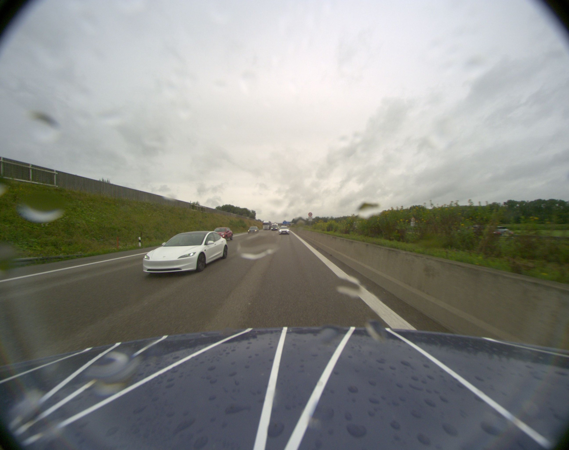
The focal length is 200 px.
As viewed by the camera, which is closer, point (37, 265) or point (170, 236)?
point (37, 265)

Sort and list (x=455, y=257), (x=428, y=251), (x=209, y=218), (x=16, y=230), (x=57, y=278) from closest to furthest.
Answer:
(x=455, y=257) → (x=428, y=251) → (x=57, y=278) → (x=16, y=230) → (x=209, y=218)

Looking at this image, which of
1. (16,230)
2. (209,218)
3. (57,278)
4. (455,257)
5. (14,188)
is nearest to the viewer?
(455,257)

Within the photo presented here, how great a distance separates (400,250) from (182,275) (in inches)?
258

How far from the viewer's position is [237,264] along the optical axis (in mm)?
9001

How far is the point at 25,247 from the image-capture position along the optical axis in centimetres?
1276

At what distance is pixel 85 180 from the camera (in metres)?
25.4

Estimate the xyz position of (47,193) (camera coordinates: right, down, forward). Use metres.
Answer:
(-23.28, -3.33, 19.53)

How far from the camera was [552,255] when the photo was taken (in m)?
3.27

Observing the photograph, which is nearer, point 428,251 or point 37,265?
point 428,251

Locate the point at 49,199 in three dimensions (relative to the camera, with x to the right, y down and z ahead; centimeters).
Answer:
(-2215, -257, 1879)

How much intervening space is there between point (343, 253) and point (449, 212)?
369cm

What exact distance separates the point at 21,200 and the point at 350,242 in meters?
25.9

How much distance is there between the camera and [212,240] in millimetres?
8926

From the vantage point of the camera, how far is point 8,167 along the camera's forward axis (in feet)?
59.9

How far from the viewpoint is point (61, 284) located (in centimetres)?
655

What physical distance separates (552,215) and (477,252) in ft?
5.41

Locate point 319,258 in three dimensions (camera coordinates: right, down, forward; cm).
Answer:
(168, 153, 987)

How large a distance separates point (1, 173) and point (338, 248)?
2957 centimetres

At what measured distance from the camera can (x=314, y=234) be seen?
660 inches

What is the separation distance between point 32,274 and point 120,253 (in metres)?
7.13

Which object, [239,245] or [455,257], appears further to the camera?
[239,245]

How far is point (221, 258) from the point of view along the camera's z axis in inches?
372
